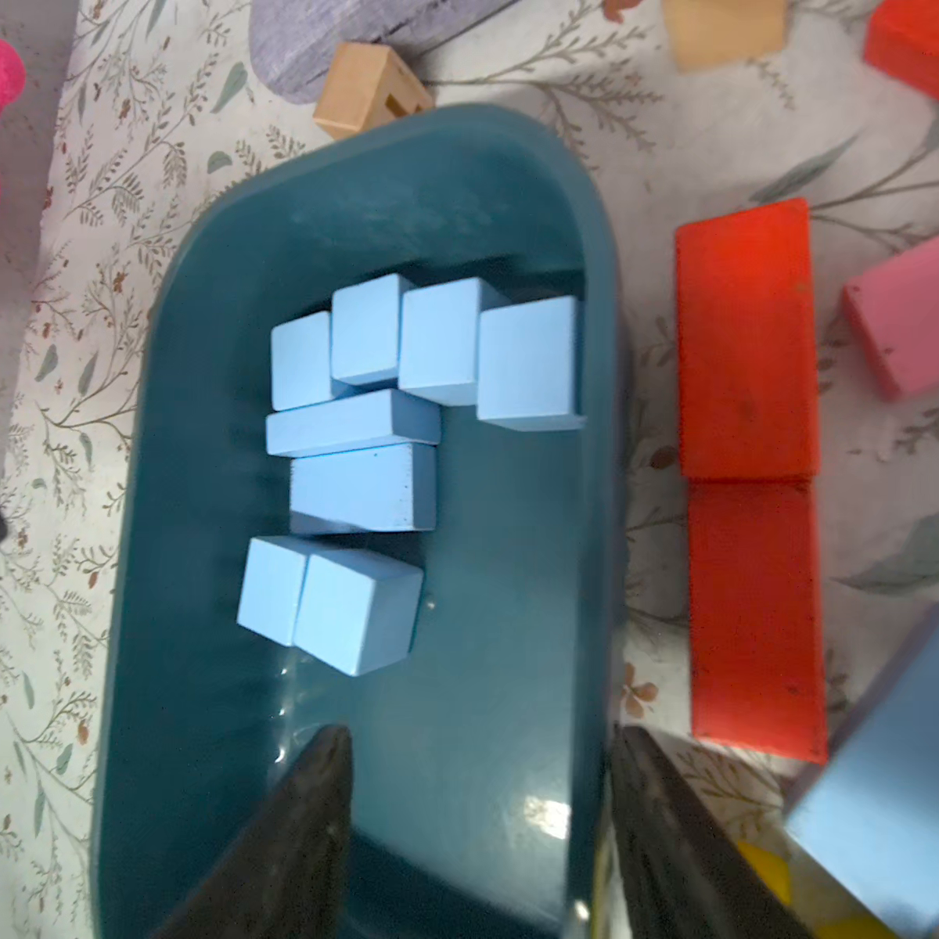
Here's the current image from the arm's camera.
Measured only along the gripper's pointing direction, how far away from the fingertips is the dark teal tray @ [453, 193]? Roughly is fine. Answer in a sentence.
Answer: To be level with the dark teal tray @ [453, 193], the gripper must still advance 10 cm.
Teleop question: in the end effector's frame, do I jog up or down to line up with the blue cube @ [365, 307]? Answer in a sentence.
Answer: To aim directly at the blue cube @ [365, 307], the end effector must shift, in its own frame, up.
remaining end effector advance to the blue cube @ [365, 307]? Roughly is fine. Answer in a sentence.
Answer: Moving straight along its axis, the tool tip reaches the level of the blue cube @ [365, 307] after 11 cm.
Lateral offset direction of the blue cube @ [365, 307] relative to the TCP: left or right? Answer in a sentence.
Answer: Compared with the jaws, the blue cube @ [365, 307] is off to the left.
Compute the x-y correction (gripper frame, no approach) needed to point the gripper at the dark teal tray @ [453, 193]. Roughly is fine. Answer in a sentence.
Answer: The alignment correction needed for the dark teal tray @ [453, 193] in the gripper's own frame is 1 cm to the left and 8 cm up.
